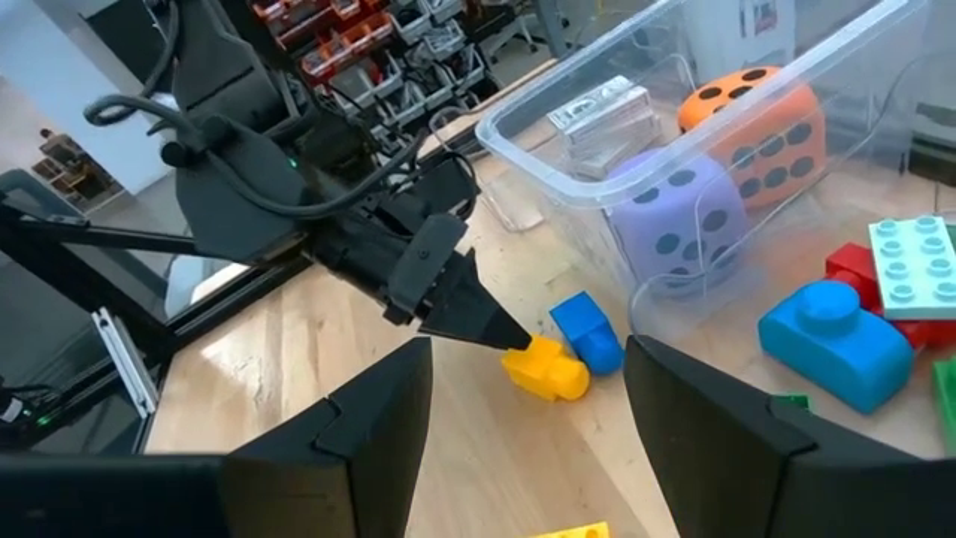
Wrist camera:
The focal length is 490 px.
Hooking the purple die at column 681, row 224 and towing it rightward across the picture would take it which way, toward the centre or away from the centre? -> away from the centre
To decrease the gap between the blue brick at column 825, row 336 and the purple die at column 681, row 224 by moving only the blue brick at column 825, row 336, do I sweep it right or left in the image? -> left
